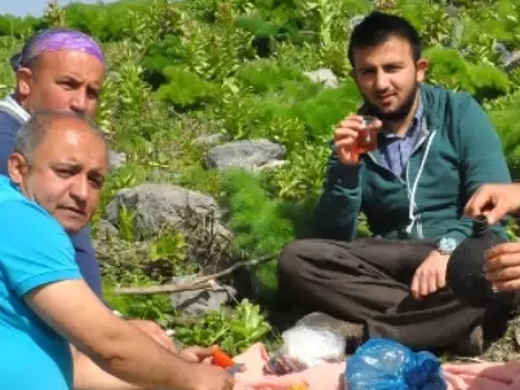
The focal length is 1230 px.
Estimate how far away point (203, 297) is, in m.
6.953
